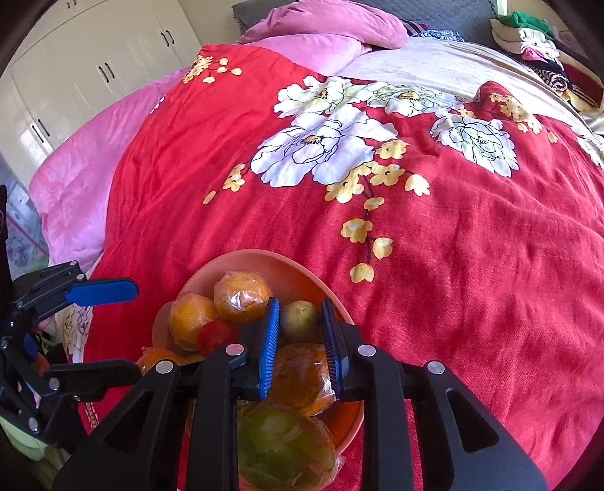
The photo places the small yellow-green fruit near 301,321 at a depth of 11 cm.
The vector from the bowl near 302,270 to pixel 122,156 has a length of 34 cm.
Measured from the camera, the bowl near 302,270 is 14 cm away.
The photo places pixel 241,356 at a depth of 8 cm.
